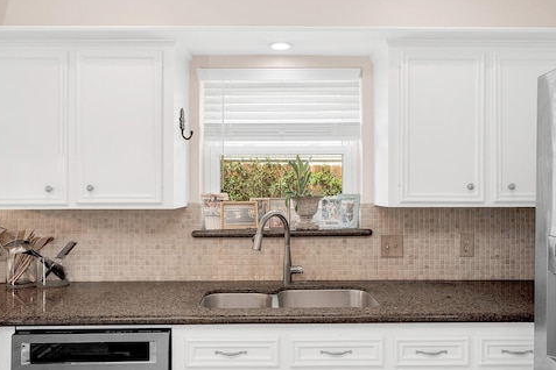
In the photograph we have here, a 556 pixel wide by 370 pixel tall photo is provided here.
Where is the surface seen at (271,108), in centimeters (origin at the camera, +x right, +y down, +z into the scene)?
(-4, -43, 282)

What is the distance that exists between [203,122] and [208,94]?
16 centimetres

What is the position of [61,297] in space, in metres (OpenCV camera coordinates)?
(-0.98, 0.51, 2.29)

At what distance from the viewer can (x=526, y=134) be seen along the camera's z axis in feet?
7.57

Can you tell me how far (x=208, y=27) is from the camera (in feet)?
7.44

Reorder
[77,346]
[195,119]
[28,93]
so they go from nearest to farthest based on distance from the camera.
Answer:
1. [77,346]
2. [28,93]
3. [195,119]

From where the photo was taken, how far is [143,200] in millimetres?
2328

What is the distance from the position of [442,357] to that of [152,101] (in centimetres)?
167

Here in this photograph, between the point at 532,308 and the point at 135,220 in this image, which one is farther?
the point at 135,220

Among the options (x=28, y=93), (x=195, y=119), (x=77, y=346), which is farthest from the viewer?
(x=195, y=119)

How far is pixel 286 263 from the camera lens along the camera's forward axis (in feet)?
8.25

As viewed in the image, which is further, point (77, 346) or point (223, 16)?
point (223, 16)

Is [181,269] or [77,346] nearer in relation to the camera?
[77,346]

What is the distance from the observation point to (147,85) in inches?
91.3

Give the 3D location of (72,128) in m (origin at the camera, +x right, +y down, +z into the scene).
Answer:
(-0.94, -0.26, 2.31)

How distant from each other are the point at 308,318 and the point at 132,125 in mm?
1174

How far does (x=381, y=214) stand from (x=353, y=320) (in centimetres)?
82

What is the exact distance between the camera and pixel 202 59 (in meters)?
2.72

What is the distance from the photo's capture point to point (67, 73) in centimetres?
232

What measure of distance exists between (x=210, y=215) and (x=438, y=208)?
47.9 inches

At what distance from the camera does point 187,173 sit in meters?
2.70

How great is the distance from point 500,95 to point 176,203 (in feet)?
5.21

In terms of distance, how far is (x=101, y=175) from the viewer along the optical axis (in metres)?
2.32
